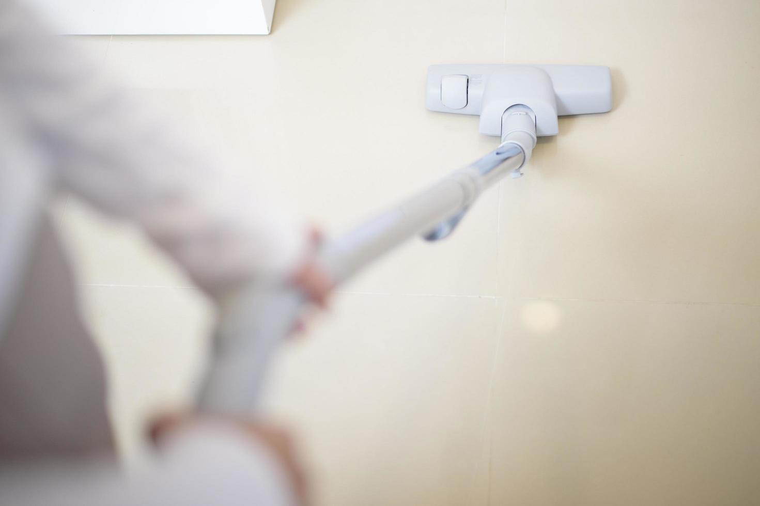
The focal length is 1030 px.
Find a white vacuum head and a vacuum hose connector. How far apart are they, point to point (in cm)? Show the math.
White vacuum head: pixel (518, 90), depth ≈ 162.2 cm
Vacuum hose connector: pixel (519, 131), depth ≈ 156.0 cm
Difference across the image ≈ 7.3 cm
Depth difference = 162.2 - 156.0 = 6.2 cm
Straight-line distance = sqrt(difference across the image^2 + depth difference^2) = sqrt(7.3^2 + 6.2^2) = 9.6 cm
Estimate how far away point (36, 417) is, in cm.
85.8
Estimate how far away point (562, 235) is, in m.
1.57
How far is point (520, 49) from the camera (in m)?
1.75
